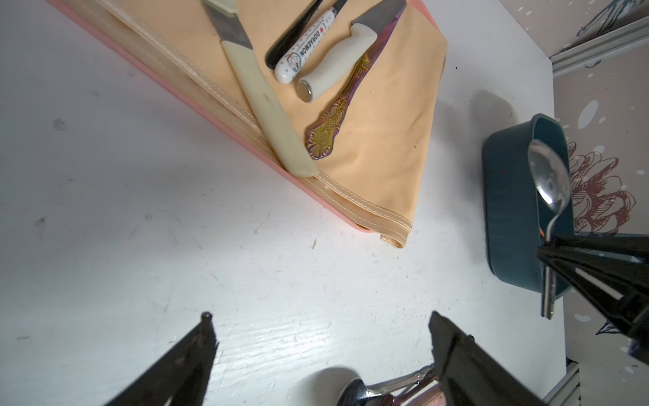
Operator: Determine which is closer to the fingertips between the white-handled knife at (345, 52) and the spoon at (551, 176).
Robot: white-handled knife
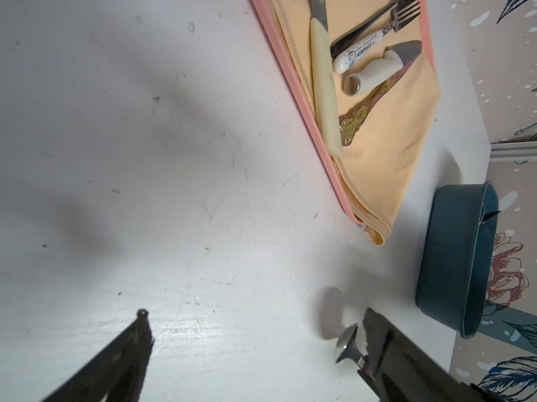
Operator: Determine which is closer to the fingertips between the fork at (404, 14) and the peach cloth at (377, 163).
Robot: peach cloth
